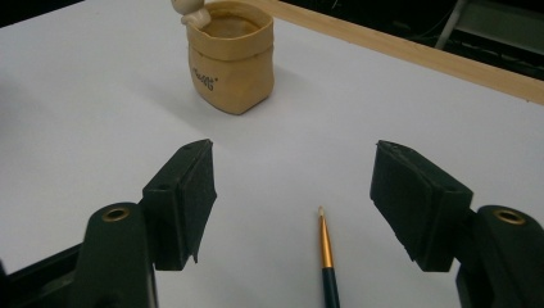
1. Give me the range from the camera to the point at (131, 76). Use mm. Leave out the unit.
309
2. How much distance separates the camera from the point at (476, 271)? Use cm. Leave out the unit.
6.1
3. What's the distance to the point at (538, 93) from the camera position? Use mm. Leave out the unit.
324
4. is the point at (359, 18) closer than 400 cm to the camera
Yes
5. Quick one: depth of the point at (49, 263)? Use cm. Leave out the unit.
6.4
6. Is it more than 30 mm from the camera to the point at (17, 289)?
Yes
